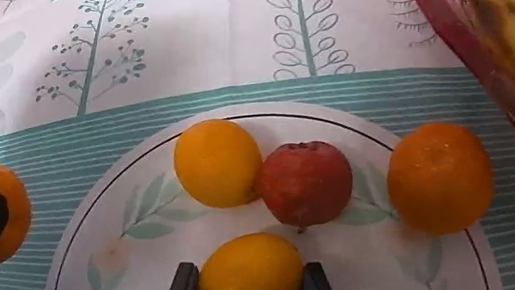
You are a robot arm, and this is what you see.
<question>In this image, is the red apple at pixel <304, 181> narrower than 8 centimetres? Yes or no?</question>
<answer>Yes</answer>
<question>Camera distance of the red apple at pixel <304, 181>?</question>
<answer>Approximately 113 millimetres</answer>
